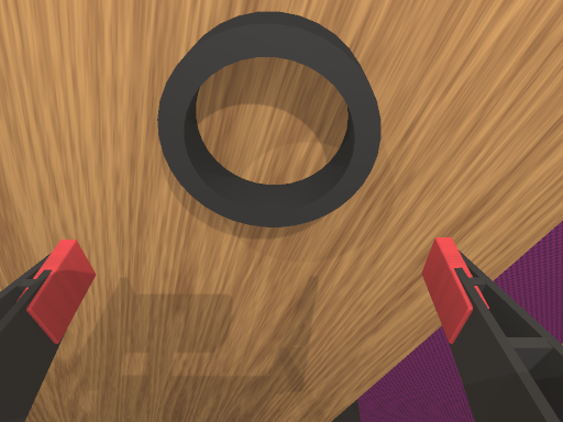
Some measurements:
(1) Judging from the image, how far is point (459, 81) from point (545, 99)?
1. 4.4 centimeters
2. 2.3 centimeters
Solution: 1
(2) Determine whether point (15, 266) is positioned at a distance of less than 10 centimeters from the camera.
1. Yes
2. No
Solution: 2
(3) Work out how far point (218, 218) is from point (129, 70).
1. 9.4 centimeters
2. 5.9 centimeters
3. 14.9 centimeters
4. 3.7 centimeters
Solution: 1
